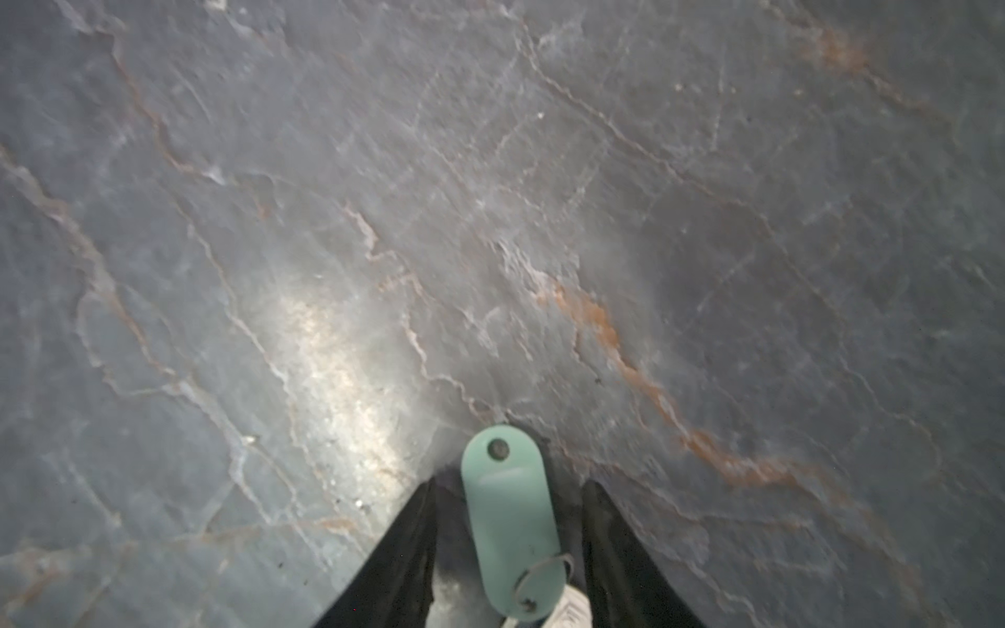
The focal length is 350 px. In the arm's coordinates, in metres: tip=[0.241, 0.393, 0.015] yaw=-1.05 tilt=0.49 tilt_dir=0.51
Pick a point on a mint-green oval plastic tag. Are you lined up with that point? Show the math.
Mint-green oval plastic tag: pixel (505, 522)
Where the gripper would land: (503, 502)
Gap right in the picture: about 0.000 m
Gap up in the picture: about -0.004 m
Picture right, in the arm's axes = (cos(yaw), sin(yaw)) = (cos(-1.05), sin(-1.05)) = (0.498, -0.867)
Picture up, in the arm's axes = (-sin(yaw), cos(yaw)) = (0.867, 0.498)
Move = gap right * picture right + gap up * picture up = 0.000 * (0.498, -0.867) + (-0.004) * (0.867, 0.498) = (-0.003, -0.002) m
Goal = tip + move = (0.241, 0.393) + (-0.003, -0.002) = (0.238, 0.391) m
Distance to move = sqrt((-0.003)^2 + (-0.002)^2) = 0.004 m
Lined up (within 0.02 m)? 0.004 < 0.02, so yes
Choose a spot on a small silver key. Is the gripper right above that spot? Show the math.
Small silver key: pixel (572, 606)
Where the gripper would land: (503, 502)
Gap right in the picture: about 0.019 m
Gap up in the picture: about -0.029 m
Picture right, in the arm's axes = (cos(yaw), sin(yaw)) = (cos(-1.05), sin(-1.05)) = (0.498, -0.867)
Picture up, in the arm's axes = (-sin(yaw), cos(yaw)) = (0.867, 0.498)
Move = gap right * picture right + gap up * picture up = 0.019 * (0.498, -0.867) + (-0.029) * (0.867, 0.498) = (-0.016, -0.031) m
Goal = tip + move = (0.241, 0.393) + (-0.016, -0.031) = (0.225, 0.362) m
Distance to move = sqrt((-0.016)^2 + (-0.031)^2) = 0.035 m
Lined up (within 0.02 m)? 0.035 >= 0.02, so no
